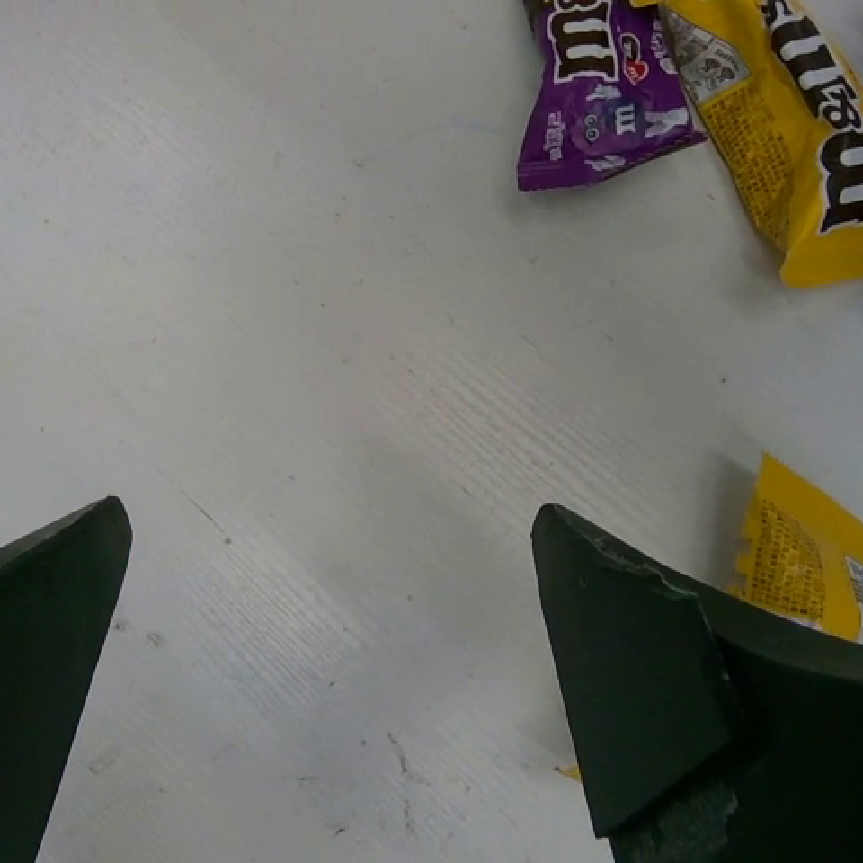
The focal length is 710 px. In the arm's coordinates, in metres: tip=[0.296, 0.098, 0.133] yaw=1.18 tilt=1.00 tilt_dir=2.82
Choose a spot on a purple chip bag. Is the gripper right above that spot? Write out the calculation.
Purple chip bag: pixel (612, 112)
Where the gripper would land: (374, 519)
Error right in the image ≈ 0.082 m
Error up in the image ≈ 0.138 m
Image right, in the arm's axes = (cos(yaw), sin(yaw)) = (cos(1.18), sin(1.18)) = (0.381, 0.925)
Image up, in the arm's axes = (-sin(yaw), cos(yaw)) = (-0.925, 0.381)
Move = error right × image right + error up × image up = 0.082 × (0.381, 0.925) + 0.138 × (-0.925, 0.381) = (-0.096, 0.128) m
Goal = tip + move = (0.296, 0.098) + (-0.096, 0.128) = (0.200, 0.226) m
Distance to move = √((-0.096)² + 0.128²) = 0.160 m
Lined up (within 0.02 m)? 0.160 ≥ 0.02, so no
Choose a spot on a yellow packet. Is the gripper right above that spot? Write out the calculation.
Yellow packet: pixel (815, 567)
Where the gripper would land: (374, 519)
Error right in the image ≈ 0.138 m
Error up in the image ≈ -0.013 m
Image right, in the arm's axes = (cos(yaw), sin(yaw)) = (cos(1.18), sin(1.18)) = (0.381, 0.925)
Image up, in the arm's axes = (-sin(yaw), cos(yaw)) = (-0.925, 0.381)
Move = error right × image right + error up × image up = 0.138 × (0.381, 0.925) + (-0.013) × (-0.925, 0.381) = (0.065, 0.123) m
Goal = tip + move = (0.296, 0.098) + (0.065, 0.123) = (0.361, 0.221) m
Distance to move = √(0.065² + 0.123²) = 0.139 m
Lined up (within 0.02 m)? 0.139 ≥ 0.02, so no
